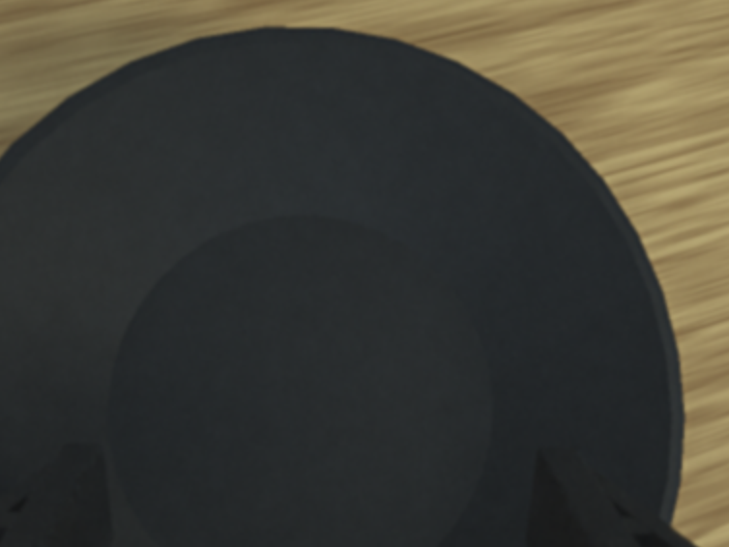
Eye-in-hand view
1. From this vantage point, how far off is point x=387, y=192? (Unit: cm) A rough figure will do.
Approx. 15 cm
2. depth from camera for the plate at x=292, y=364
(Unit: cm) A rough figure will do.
Approx. 15 cm
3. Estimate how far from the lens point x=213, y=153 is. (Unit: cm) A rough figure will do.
Approx. 14 cm
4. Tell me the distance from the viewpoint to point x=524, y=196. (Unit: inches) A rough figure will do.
Approx. 6 in
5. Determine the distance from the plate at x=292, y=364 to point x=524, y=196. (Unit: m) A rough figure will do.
Approx. 0.06 m
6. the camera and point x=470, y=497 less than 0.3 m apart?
Yep
